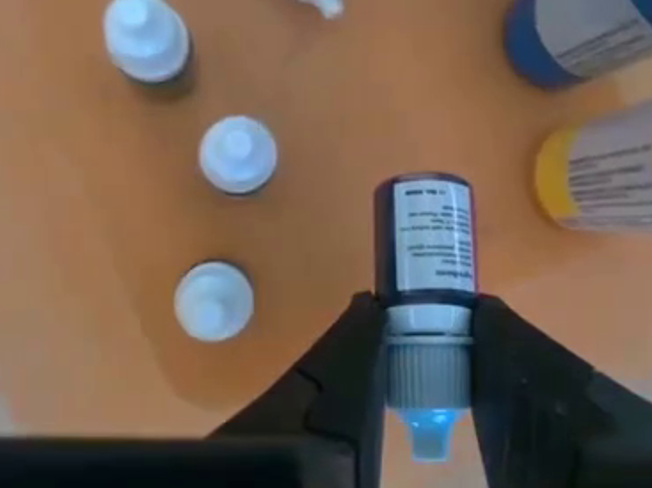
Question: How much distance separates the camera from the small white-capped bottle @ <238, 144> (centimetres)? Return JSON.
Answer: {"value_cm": 12.8}

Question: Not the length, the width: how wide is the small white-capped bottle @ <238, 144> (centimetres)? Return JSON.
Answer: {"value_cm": 1.7}

